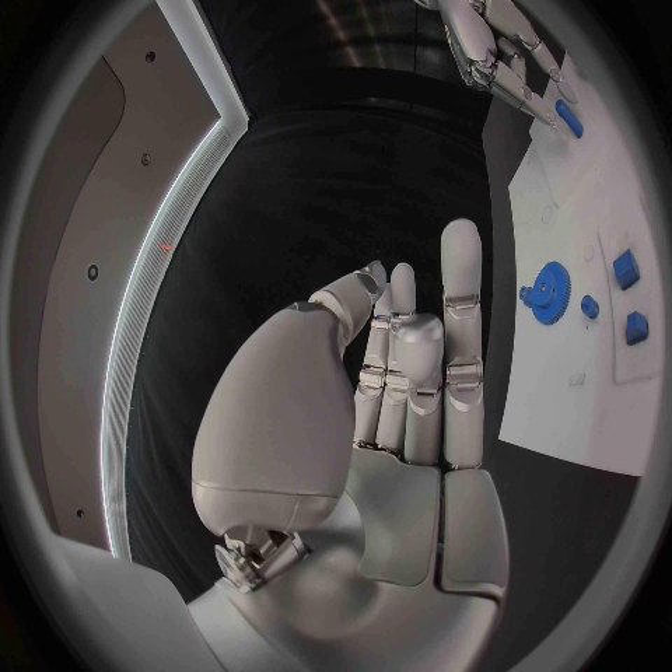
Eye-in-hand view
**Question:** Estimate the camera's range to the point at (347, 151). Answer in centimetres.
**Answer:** 73.9 cm.

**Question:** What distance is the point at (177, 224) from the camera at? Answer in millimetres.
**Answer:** 1032 mm.

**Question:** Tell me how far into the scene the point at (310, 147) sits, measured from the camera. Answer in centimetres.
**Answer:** 82.5 cm.

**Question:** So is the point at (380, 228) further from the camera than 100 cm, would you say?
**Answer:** No.

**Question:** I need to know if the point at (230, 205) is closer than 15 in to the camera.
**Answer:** No.

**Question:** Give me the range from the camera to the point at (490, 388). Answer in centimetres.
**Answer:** 26.5 cm.

